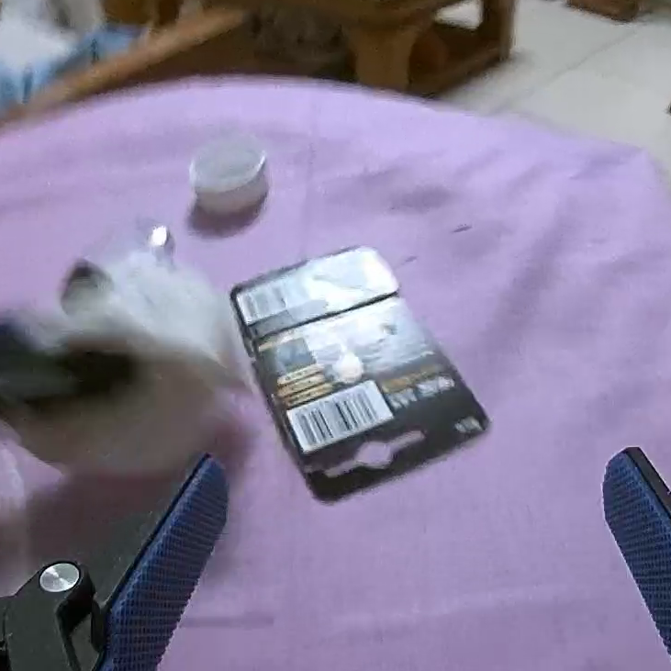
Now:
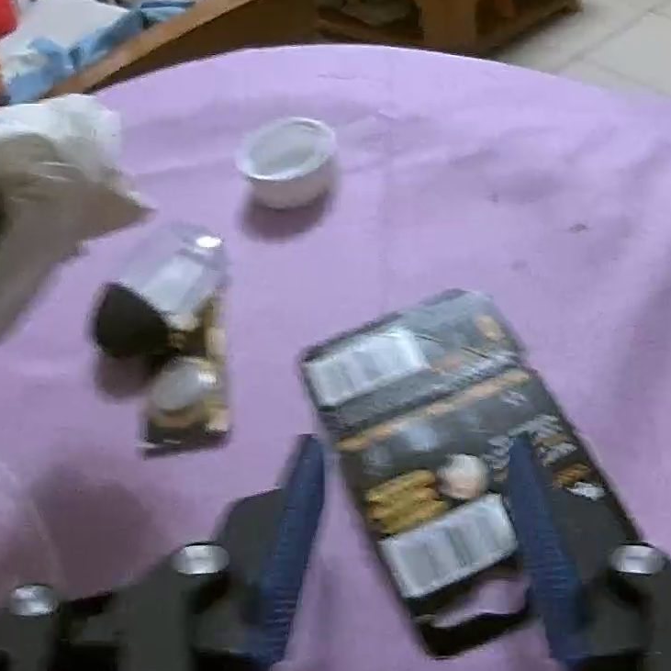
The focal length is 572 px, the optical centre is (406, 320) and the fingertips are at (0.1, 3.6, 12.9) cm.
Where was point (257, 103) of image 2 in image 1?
[202, 127]
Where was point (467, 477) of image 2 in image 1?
[350, 368]
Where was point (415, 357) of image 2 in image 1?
[316, 292]
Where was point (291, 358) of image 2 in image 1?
[225, 293]
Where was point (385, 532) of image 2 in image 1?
[287, 405]
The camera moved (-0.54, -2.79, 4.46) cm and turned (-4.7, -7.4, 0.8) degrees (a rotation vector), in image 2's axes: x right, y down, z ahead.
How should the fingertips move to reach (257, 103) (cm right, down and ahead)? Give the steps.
Same point in image 1: (202, 127)
Lens distortion: too large to triangulate
Depth ≈ 25.6 cm
Right of the camera ≈ -7.2 cm
Down from the camera ≈ -10.5 cm
From the fingertips = (right, down, depth) − fingertips = (-7.2, -10.5, 25.6) − (0.1, 3.6, 12.9) = (-7.3, -14.1, 12.7) cm
Is that point where the fingertips would close? no
